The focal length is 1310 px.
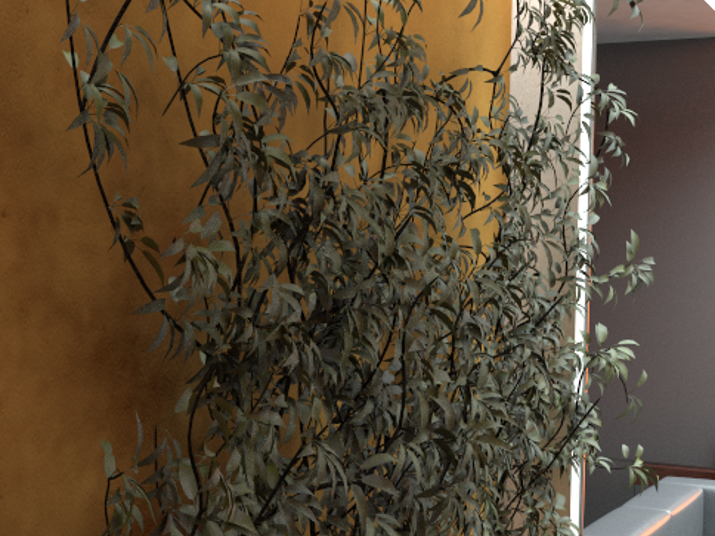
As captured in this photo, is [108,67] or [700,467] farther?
[700,467]

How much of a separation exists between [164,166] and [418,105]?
656 mm

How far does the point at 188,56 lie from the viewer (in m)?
2.68

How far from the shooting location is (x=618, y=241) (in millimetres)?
7648

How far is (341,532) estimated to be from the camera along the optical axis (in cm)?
284

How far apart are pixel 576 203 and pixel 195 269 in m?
2.58

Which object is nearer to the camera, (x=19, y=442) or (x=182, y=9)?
(x=19, y=442)

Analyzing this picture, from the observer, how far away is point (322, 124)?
10.7 ft

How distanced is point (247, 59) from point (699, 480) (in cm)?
473

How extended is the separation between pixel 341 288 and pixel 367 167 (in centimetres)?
67

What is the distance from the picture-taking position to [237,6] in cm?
286

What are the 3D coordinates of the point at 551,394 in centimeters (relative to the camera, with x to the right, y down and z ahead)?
(48, 32, 333)

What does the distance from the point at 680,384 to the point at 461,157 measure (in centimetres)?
464

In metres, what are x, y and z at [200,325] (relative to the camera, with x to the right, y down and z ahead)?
(-0.29, 0.11, 2.41)

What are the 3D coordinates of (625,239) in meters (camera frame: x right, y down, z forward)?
(1.52, -0.16, 7.63)

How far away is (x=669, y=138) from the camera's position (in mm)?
7531

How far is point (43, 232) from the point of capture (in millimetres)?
2265

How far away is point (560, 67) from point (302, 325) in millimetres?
1624

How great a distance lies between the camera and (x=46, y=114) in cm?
226

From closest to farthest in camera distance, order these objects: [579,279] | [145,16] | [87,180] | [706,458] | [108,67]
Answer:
[108,67], [87,180], [145,16], [579,279], [706,458]

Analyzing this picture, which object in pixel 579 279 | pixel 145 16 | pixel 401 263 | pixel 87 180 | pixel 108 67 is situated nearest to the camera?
pixel 108 67

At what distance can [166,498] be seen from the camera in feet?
6.98

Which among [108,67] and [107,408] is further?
[107,408]
